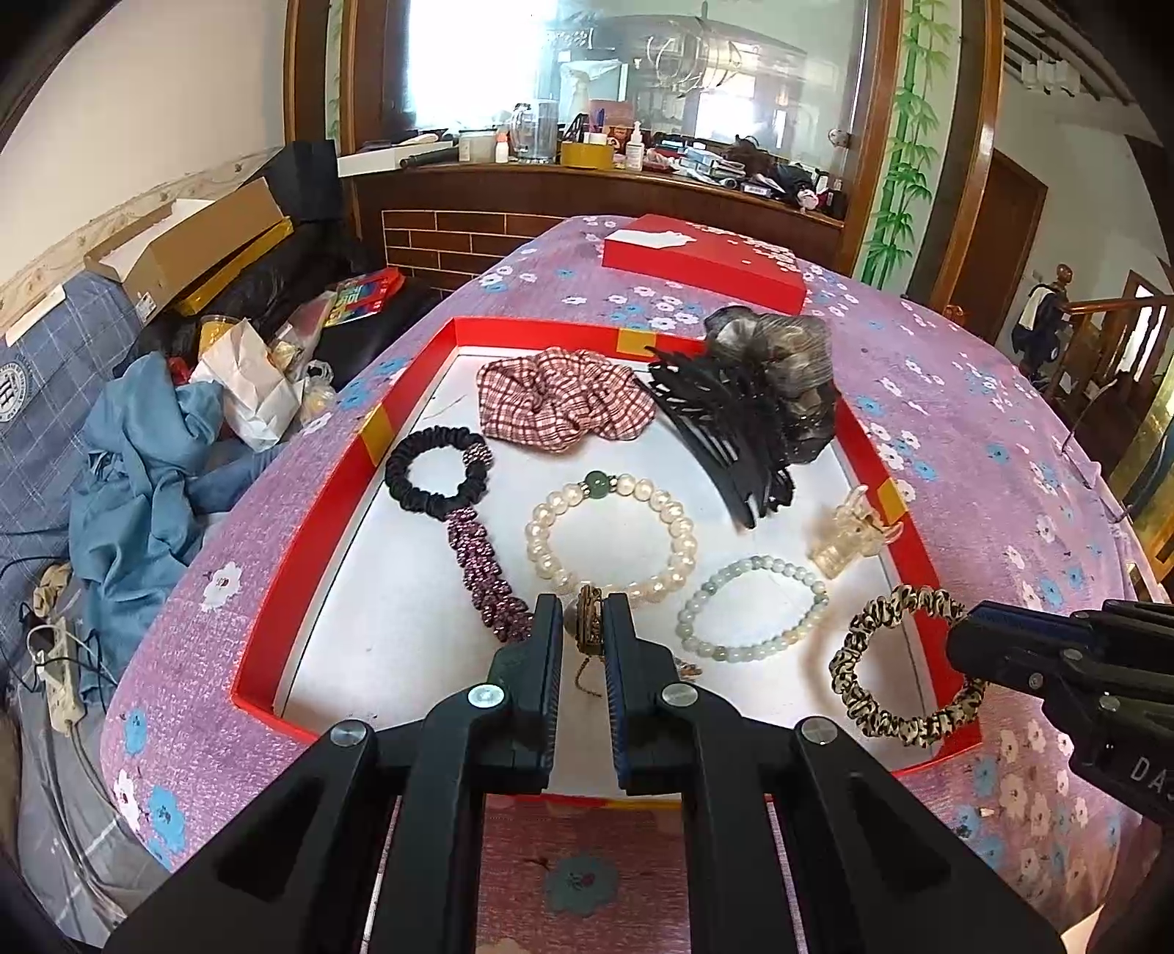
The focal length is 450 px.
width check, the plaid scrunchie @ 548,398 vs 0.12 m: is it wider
No.
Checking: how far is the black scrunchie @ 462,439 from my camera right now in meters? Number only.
0.218
